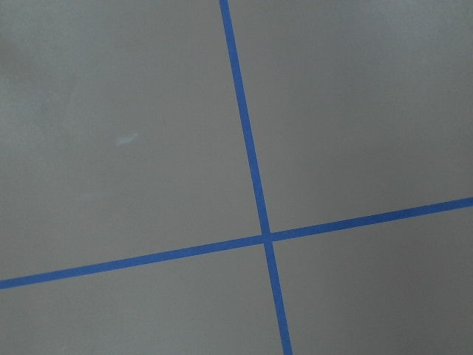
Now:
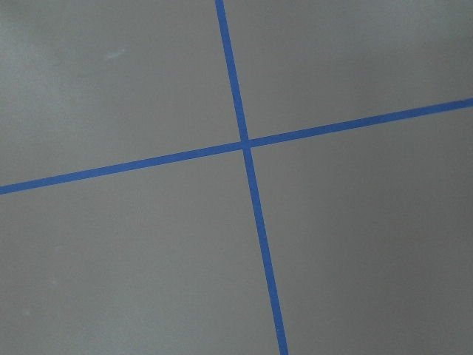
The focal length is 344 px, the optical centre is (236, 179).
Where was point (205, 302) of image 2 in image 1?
out of view
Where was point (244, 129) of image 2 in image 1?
[266, 222]
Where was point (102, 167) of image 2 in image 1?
[112, 261]
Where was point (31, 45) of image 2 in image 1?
[36, 127]
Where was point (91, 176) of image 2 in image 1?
[100, 270]
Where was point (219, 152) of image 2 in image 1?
[239, 246]
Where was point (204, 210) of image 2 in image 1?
[222, 309]
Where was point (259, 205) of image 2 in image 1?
[281, 305]
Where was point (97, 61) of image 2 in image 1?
[107, 146]
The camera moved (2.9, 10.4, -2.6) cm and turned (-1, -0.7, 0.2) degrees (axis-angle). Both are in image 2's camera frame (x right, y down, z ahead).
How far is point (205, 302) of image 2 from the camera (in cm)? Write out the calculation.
In image 1: out of view, so can't triangulate
Depth by eye ≈ 41.9 cm
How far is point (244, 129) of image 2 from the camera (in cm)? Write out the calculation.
In image 1: (266, 222)
Lens distortion: small
With the camera's turn undone = (266, 222) rotated by (1, 0.7, -0.2) degrees = (270, 216)
Parallax in y = 216 − 129 = 87 px
Pixels from centre = 216 − 179 = 37 px
Depth = (focal length × move down − pixels from centre × move ahead) / parallax = (344 × 10.4 − 37 × (-2.6)) / 87 = (3577.6 − (-96.2)) / 87 = 3673.8 / 87 = 42.2 cm
